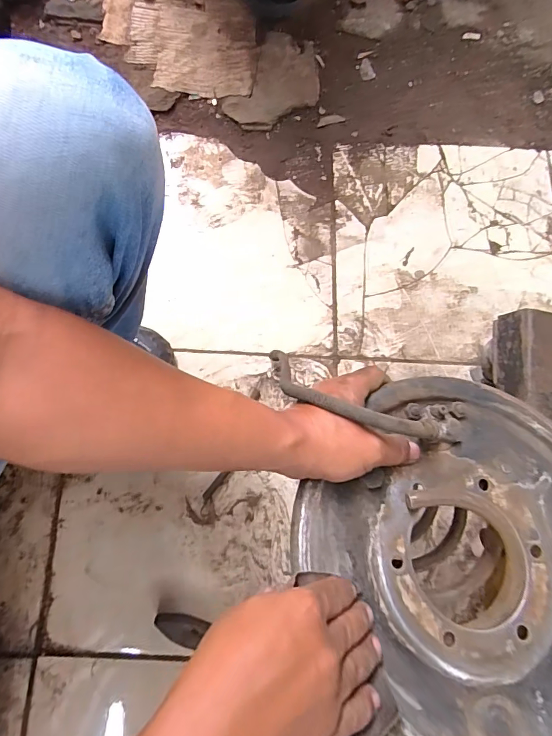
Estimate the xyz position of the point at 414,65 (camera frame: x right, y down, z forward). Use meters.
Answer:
(0.265, -0.588, 0.702)

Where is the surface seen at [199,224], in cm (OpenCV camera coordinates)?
(-13.5, -25.5, 65.8)

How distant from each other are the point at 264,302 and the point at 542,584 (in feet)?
1.472

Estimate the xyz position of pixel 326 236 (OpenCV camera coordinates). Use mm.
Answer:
(84, -237, 684)

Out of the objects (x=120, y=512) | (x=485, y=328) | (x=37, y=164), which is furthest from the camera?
(x=485, y=328)

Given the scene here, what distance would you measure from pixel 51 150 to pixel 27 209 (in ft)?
0.101

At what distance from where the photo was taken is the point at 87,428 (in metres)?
0.230

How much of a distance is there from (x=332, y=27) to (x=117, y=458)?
2.831 feet

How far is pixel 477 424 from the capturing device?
0.398 metres

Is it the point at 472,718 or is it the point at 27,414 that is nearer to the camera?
the point at 27,414

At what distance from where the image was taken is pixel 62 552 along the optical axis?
62.0 centimetres

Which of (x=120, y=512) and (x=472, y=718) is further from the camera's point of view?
(x=120, y=512)

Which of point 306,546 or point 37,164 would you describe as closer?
point 37,164

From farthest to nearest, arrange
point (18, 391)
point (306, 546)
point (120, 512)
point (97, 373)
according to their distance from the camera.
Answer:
1. point (120, 512)
2. point (306, 546)
3. point (97, 373)
4. point (18, 391)

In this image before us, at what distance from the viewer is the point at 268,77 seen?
0.656 m

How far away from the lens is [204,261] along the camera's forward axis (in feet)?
2.153

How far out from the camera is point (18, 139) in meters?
0.148

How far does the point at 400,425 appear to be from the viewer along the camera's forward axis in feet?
1.101

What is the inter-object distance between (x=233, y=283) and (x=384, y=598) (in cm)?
45.4

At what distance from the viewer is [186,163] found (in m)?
0.660

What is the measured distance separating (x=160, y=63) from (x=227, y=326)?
0.503 m

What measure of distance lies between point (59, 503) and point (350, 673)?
0.468 metres

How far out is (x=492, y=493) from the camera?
39.2 centimetres
